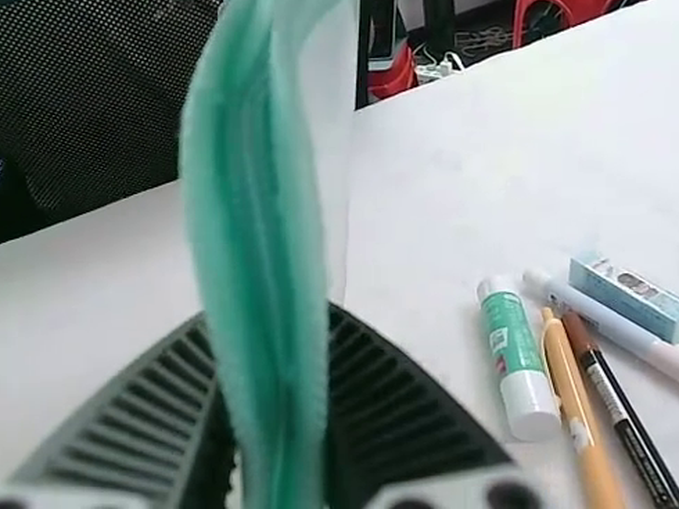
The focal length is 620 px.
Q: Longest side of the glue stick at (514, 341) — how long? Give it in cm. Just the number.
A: 7.9
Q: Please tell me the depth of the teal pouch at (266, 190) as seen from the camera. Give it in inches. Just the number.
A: 4.0
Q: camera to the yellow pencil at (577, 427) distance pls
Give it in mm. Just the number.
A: 246
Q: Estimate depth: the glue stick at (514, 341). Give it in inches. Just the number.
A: 10.7
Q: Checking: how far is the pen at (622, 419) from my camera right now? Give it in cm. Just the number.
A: 24.6
